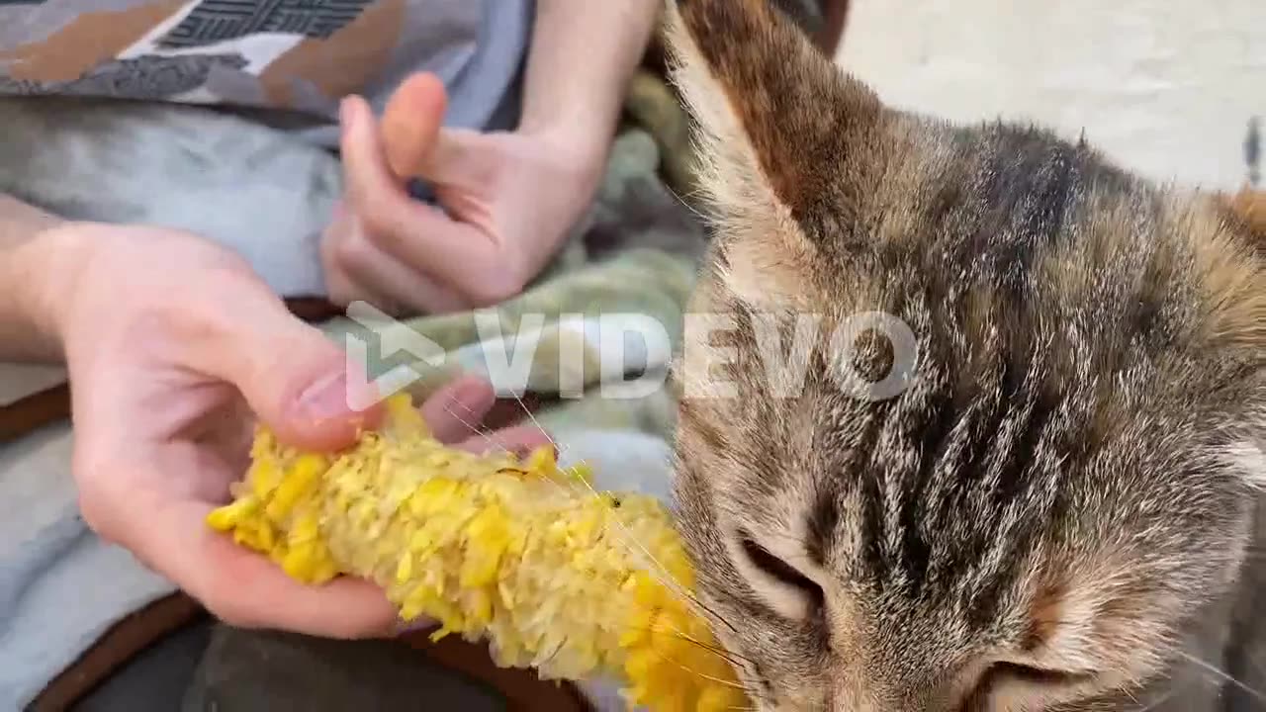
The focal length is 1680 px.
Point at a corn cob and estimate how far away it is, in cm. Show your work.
Pixel: (493, 555)
Edges: (253, 464), (732, 669)
Span in the image = sqrt((732 - 253)^2 + (669 - 464)^2) = 521 px
Actual span ≈ 11.5 cm
Depth = focal length * actual span / span in the image = 1680 * 11.5 / 521 = 37.1 cm
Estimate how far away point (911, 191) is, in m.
0.373
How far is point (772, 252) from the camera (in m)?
0.370
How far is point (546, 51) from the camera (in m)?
0.521
